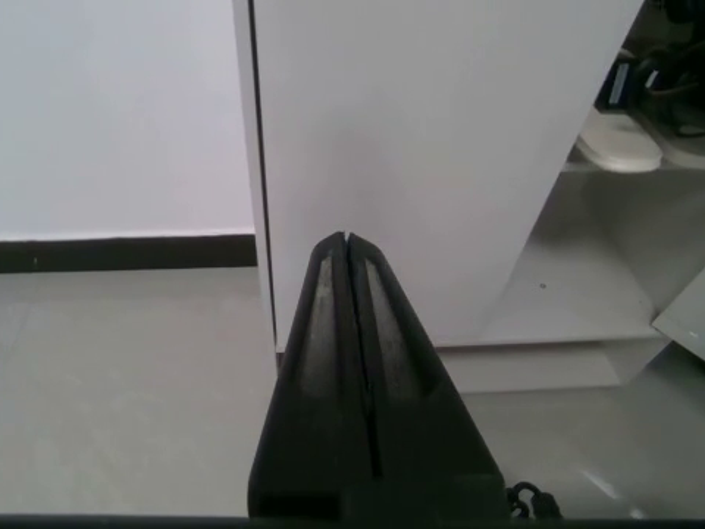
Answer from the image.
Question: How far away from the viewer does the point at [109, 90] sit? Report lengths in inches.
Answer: ~20.5 inches.

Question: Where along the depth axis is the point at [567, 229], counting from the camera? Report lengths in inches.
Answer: ~25.9 inches.

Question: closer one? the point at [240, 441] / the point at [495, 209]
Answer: The point at [495, 209].

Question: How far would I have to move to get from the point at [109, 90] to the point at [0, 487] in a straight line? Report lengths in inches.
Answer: ~18.6 inches.

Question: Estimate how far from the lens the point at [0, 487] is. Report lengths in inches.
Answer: ~19.9 inches.

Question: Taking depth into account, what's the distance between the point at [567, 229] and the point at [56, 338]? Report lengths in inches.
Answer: ~27.9 inches.

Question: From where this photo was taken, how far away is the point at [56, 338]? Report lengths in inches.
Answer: ~24.7 inches.

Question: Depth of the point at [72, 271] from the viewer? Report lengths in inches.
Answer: ~27.0 inches.

